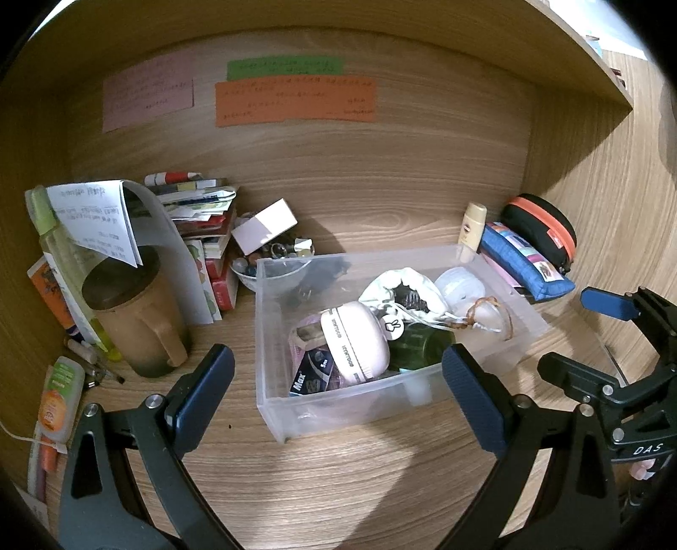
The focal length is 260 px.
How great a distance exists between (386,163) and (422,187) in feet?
0.243

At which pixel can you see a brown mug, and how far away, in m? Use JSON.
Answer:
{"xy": [136, 317], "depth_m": 0.166}

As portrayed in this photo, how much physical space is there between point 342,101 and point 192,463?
424mm

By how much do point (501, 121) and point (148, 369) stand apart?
60.7 centimetres

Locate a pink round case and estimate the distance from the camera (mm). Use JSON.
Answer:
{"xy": [354, 339], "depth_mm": 168}

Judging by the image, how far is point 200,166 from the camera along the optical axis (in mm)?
286

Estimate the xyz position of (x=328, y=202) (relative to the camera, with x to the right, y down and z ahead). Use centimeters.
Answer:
(-1.4, -10.1, 35.9)

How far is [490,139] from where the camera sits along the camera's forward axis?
345 millimetres

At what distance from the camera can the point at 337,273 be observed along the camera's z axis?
29.3 centimetres

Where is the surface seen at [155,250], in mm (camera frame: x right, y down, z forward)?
(-184, -23, 214)

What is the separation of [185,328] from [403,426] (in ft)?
0.802

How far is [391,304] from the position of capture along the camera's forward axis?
0.709 feet

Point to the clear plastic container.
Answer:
[271, 339]

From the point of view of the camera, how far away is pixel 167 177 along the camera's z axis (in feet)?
0.878

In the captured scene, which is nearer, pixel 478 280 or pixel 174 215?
pixel 174 215

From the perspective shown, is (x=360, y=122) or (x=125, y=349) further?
(x=360, y=122)

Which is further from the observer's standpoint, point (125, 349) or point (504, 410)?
point (125, 349)

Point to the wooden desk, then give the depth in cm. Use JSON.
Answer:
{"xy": [339, 474], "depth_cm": 15.7}

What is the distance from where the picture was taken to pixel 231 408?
20.0 cm

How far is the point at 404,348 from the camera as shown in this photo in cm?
19.1

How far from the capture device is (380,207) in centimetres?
38.1

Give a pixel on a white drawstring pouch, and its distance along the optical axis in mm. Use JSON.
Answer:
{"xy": [402, 290], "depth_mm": 214}

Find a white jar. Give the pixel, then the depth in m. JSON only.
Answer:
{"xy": [459, 286], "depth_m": 0.264}
